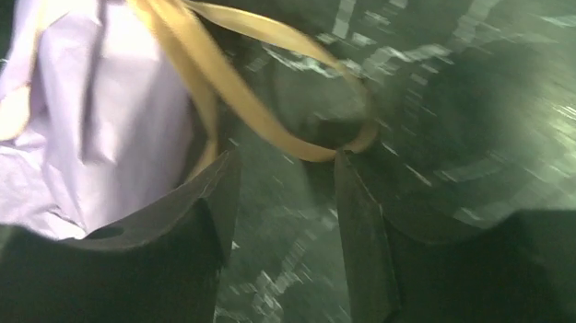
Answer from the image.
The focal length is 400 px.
<question>If the gripper is at the image centre, which way, right or left, must it move in the image to get away from the tan ribbon located at (165,10)?</question>
<answer>Right</answer>
<question>If the gathered wrapping paper located at (80,130) were slid straight up to the top edge of the photo, would it still be in the left half?</question>
<answer>Yes</answer>
<question>Would the horizontal pixel coordinate of the centre be larger than that of the tan ribbon located at (165,10)?</question>
<answer>Yes</answer>
